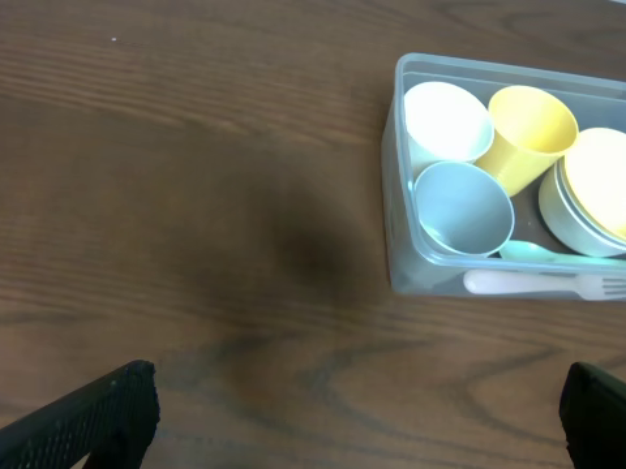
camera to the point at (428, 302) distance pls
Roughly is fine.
about 35 centimetres
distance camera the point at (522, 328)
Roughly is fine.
about 34 centimetres
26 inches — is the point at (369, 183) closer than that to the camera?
yes
